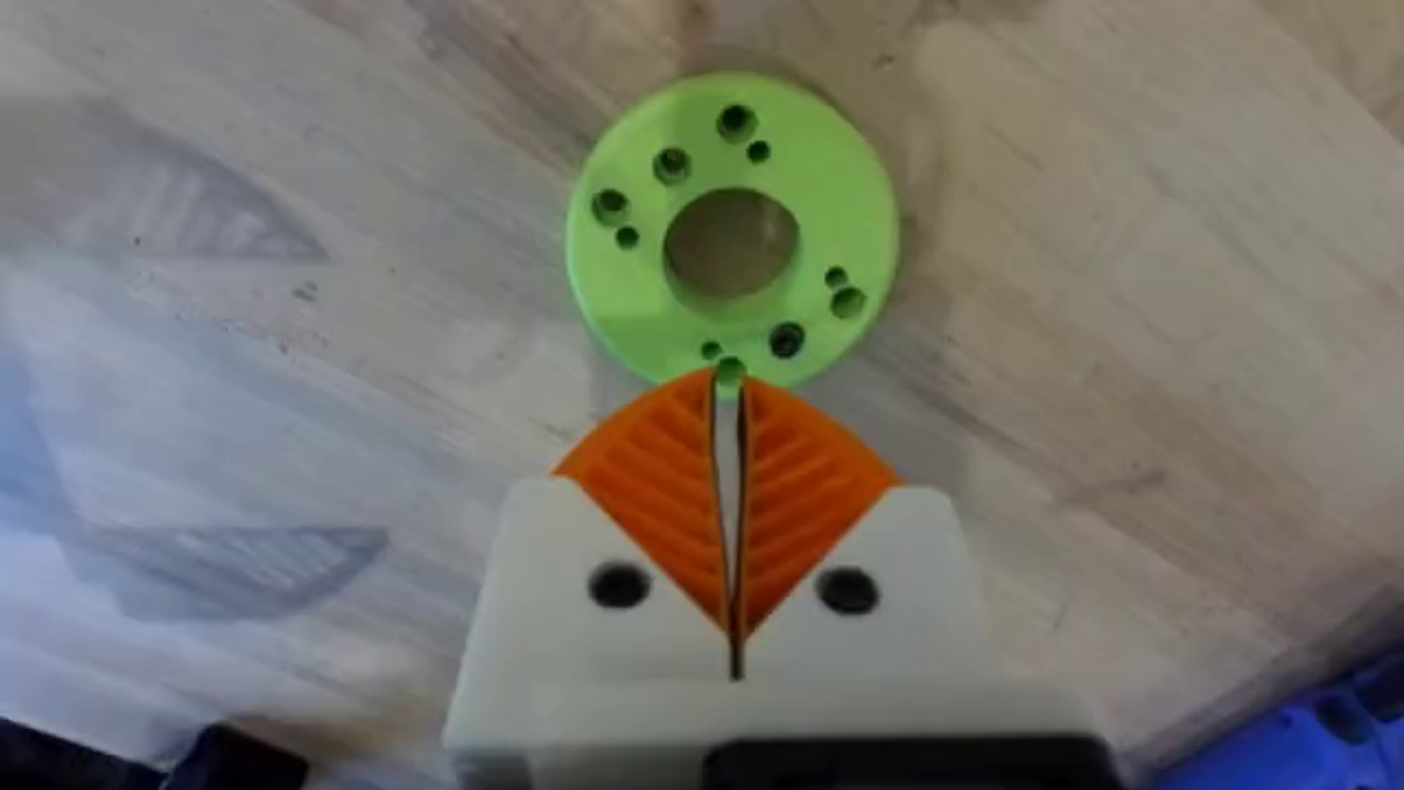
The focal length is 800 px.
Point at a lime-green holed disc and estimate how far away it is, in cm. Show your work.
Pixel: (762, 141)
Edge pixels: (567, 231), (898, 231)
Span in the image = 898 - 567 = 331 px
Actual span ≈ 8.7 cm
Depth = focal length · actual span / span in the image = 800 · 8.7 / 331 = 21.0 cm
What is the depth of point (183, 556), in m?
0.28
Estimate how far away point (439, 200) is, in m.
0.22
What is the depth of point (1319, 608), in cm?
31.3
